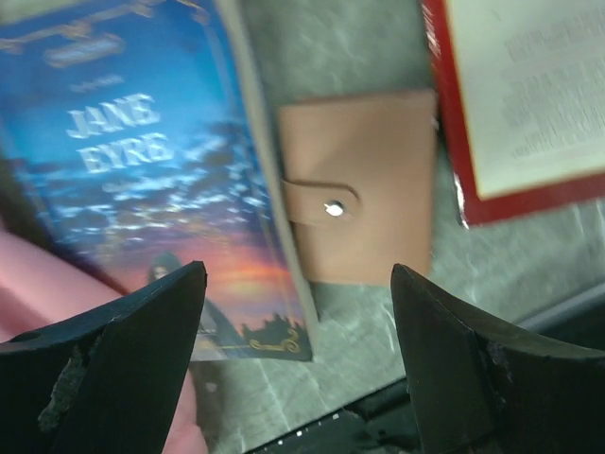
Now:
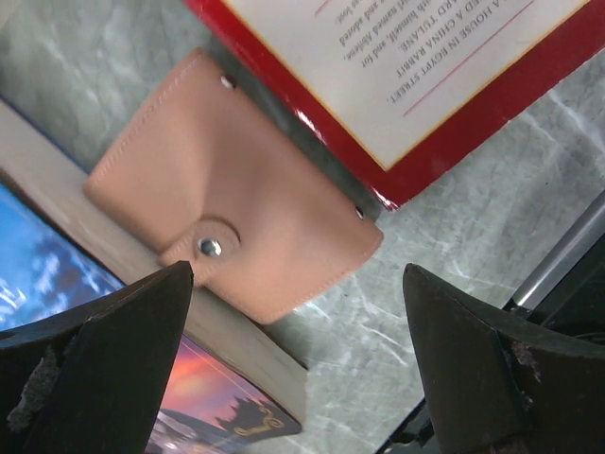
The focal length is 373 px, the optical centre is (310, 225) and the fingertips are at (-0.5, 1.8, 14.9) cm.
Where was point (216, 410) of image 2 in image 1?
[249, 317]
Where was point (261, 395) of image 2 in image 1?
[300, 318]
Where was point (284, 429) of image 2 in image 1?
[294, 355]
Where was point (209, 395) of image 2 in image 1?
[255, 303]
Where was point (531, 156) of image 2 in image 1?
[563, 237]
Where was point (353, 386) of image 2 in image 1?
[343, 350]
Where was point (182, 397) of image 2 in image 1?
[231, 296]
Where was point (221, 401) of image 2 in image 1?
[260, 312]
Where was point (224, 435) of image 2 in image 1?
[238, 342]
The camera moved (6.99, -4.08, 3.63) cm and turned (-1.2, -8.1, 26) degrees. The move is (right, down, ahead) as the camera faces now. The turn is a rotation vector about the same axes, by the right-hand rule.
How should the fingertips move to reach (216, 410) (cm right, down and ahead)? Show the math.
In image 1: (249, 317)
Lens distortion: small
With the camera's turn undone = (249, 317) rotated by (1.2, 8.1, -26) degrees = (345, 314)
Parallax in x = 345 - 216 = 129 px
Pixels from centre = 345 - 310 = 35 px
Depth = (focal length × move right - pixels from centre × move ahead) / parallax = (373 × 6.99 - 35 × 3.63) / 129 = (2607.27 - 127.05) / 129 = 2480.22 / 129 = 19.2 cm
Right of the camera = (x - centre x) × depth / focal length = (216 - 310) × 19.2 / 373 = -4.8 cm
Down from the camera = (y - centre y) × depth / focal length = (410 - 225) × 19.2 / 373 = 9.5 cm
Offset = (right, down, depth) - fingertips = (-4.8, 9.5, 19.2) - (-0.5, 1.8, 14.9) = (-4.3, 7.7, 4.3) cm
Between the fingers? no
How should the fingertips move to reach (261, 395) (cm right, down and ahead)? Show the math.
In image 1: (300, 318)
Lens distortion: small
With the camera's turn undone = (300, 318) rotated by (1.2, 8.1, -26) degrees = (392, 294)
Parallax in x = 392 - 261 = 131 px
Pixels from centre = 392 - 310 = 82 px
Depth = (focal length × move right - pixels from centre × move ahead) / parallax = (373 × 6.99 - 82 × 3.63) / 131 = (2607.27 - 297.66) / 131 = 2309.61 / 131 = 17.6 cm
Right of the camera = (x - centre x) × depth / focal length = (261 - 310) × 17.6 / 373 = -2.3 cm
Down from the camera = (y - centre y) × depth / focal length = (395 - 225) × 17.6 / 373 = 8.0 cm
Offset = (right, down, depth) - fingertips = (-2.3, 8.0, 17.6) - (-0.5, 1.8, 14.9) = (-1.8, 6.2, 2.7) cm
Between the fingers? no
